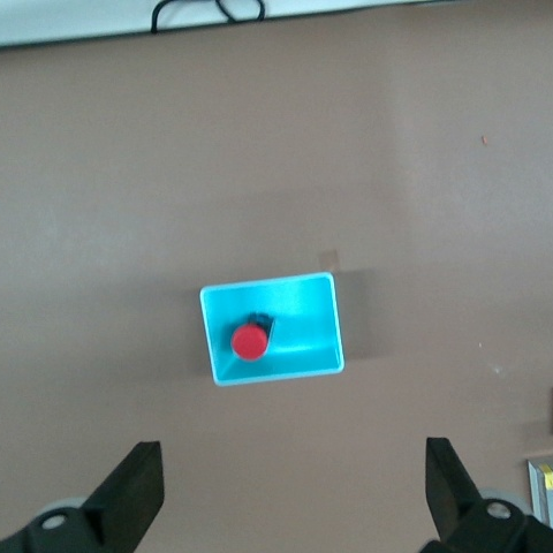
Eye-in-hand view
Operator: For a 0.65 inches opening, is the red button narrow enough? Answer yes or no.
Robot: No.
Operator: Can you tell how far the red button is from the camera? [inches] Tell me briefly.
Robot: About 18.9 inches from the camera.
